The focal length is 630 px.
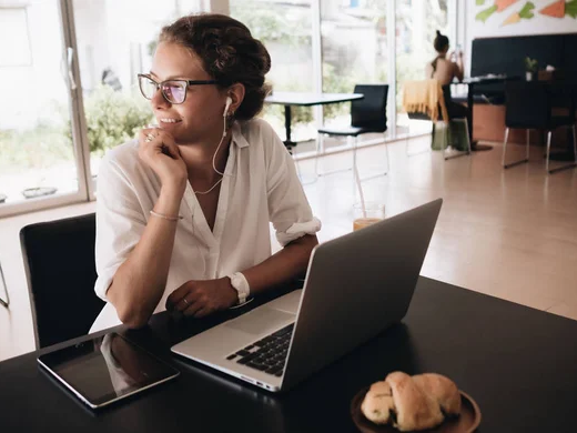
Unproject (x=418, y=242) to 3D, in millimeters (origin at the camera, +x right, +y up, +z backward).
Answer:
(210, -42, -1017)

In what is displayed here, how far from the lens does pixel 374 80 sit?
7951 millimetres

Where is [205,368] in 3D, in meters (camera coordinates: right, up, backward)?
(-0.13, -0.23, -0.98)

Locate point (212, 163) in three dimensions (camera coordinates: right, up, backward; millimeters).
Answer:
(-181, 125, -1499)

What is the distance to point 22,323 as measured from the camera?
3.01m

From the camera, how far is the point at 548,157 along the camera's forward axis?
20.7ft

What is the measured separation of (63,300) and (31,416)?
577 millimetres

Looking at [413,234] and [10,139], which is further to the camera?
[10,139]

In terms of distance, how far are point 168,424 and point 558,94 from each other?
268 inches

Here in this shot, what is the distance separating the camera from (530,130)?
7.35 m

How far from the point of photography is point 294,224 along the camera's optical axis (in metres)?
1.55

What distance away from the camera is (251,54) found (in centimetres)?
147

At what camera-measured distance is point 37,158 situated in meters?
5.32

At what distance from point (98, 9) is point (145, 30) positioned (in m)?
0.50

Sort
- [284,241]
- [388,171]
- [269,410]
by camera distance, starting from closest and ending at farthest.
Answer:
1. [269,410]
2. [284,241]
3. [388,171]

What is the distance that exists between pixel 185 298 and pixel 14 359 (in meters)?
0.31

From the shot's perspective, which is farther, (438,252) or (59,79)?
(59,79)

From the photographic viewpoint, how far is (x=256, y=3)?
653 centimetres

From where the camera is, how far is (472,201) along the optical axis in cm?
500

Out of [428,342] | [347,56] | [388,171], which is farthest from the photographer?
[347,56]

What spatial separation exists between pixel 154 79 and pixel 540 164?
5.68 metres

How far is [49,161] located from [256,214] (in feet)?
14.2

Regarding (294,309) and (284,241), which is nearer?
(294,309)
